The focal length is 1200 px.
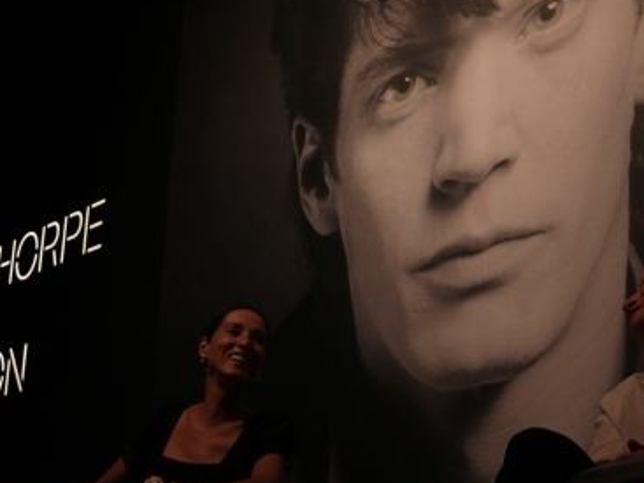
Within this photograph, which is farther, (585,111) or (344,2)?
(344,2)

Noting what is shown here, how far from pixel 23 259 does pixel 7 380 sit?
18.5 inches

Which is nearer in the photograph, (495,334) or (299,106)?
(495,334)

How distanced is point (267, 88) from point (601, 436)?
164 cm

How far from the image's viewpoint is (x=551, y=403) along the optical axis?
256 centimetres

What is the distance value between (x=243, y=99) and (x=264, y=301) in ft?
2.17

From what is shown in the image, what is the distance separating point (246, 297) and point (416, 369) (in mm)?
690

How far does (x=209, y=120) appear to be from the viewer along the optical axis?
375 cm

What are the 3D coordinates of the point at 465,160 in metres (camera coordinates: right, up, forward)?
(0.34, 0.19, 2.85)

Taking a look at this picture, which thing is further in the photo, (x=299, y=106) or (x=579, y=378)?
(x=299, y=106)

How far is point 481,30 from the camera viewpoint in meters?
2.90

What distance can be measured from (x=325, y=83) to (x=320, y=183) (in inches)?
11.2

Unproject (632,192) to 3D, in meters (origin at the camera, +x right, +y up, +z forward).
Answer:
(0.64, 0.10, 2.45)

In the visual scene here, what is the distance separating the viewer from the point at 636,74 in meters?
2.52

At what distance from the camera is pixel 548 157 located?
8.69 ft

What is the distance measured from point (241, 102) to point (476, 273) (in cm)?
116

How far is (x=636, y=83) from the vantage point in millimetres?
2513

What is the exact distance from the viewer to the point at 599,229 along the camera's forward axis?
2.53 metres

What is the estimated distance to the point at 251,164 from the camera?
11.6ft

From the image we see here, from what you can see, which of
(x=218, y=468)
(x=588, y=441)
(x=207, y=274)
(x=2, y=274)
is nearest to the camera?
(x=588, y=441)

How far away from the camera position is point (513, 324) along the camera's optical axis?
269cm

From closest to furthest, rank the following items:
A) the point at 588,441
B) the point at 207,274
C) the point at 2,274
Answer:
the point at 588,441 → the point at 207,274 → the point at 2,274

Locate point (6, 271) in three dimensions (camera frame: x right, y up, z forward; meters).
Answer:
(-1.21, -0.11, 4.67)
